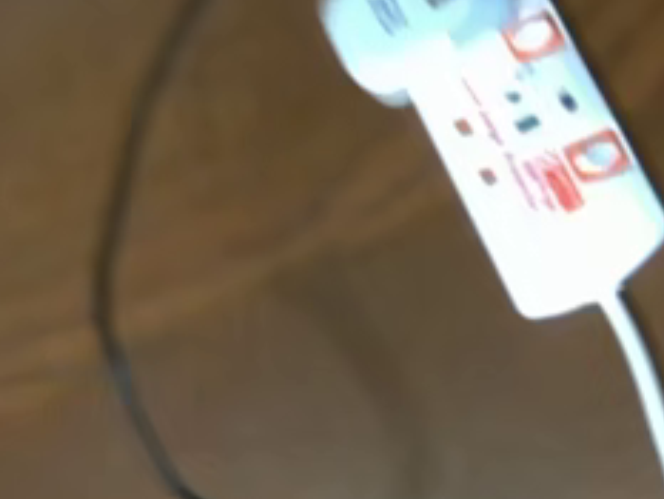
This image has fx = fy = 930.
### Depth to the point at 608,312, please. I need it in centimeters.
Approximately 36.3cm

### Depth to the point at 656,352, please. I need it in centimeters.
Approximately 36.8cm

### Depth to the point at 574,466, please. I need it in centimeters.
Approximately 37.2cm

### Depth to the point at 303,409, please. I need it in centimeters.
Approximately 40.5cm

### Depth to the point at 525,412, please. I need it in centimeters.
Approximately 37.9cm

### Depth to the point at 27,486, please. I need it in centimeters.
Approximately 43.9cm

